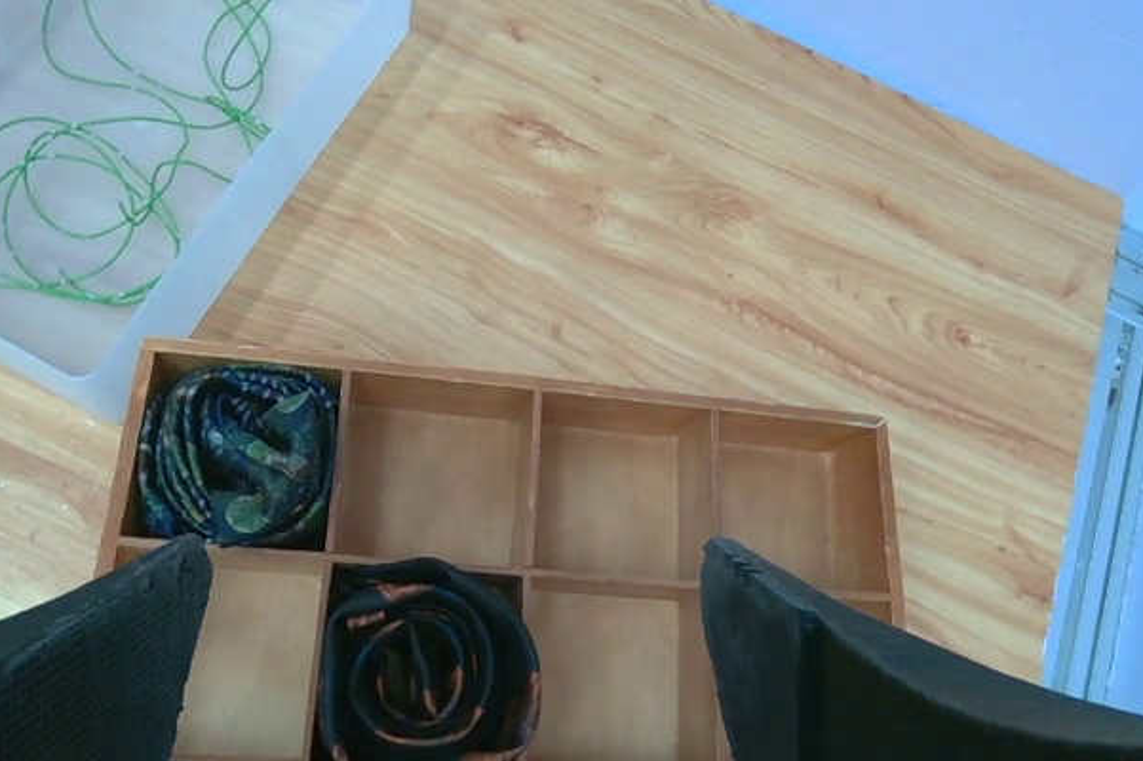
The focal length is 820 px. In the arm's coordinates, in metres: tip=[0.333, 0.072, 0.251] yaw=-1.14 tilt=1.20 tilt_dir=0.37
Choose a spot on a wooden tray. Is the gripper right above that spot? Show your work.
Wooden tray: at (600, 474)
Where the gripper would land: (395, 653)
Error right in the picture ≈ 0.100 m
Error up in the picture ≈ 0.094 m
Picture right, in the arm's axes = (cos(yaw), sin(yaw)) = (cos(-1.14), sin(-1.14)) = (0.418, -0.909)
Picture up, in the arm's axes = (-sin(yaw), cos(yaw)) = (0.909, 0.418)
Move = error right × picture right + error up × picture up = 0.100 × (0.418, -0.909) + 0.094 × (0.909, 0.418) = (0.127, -0.052) m
Goal = tip + move = (0.333, 0.072) + (0.127, -0.052) = (0.460, 0.020) m
Length of the move = √(0.127² + (-0.052)²) = 0.137 m
Lined up (within 0.02 m)? 0.137 ≥ 0.02, so no
